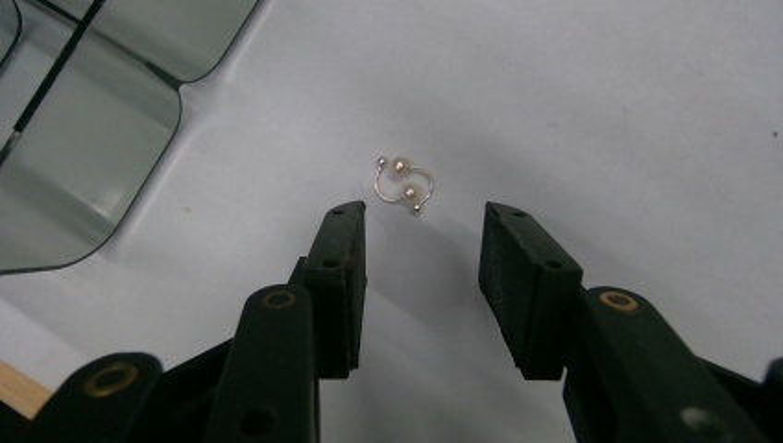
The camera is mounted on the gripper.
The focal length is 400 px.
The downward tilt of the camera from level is 87 degrees.
